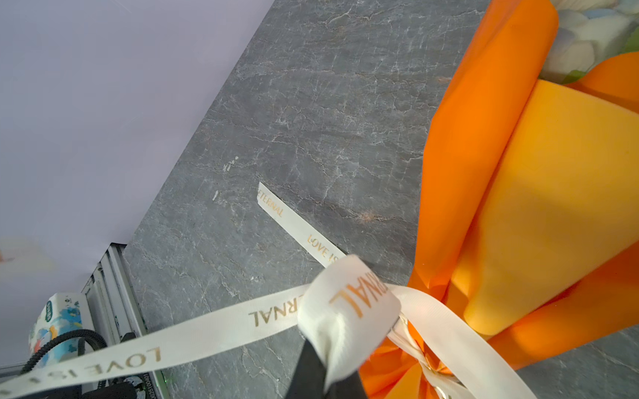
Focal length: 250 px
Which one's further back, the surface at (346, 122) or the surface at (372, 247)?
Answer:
The surface at (346, 122).
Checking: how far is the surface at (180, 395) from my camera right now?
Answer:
348 millimetres.
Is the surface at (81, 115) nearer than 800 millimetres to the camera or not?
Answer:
Yes.
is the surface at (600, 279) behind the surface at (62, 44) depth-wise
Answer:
No.
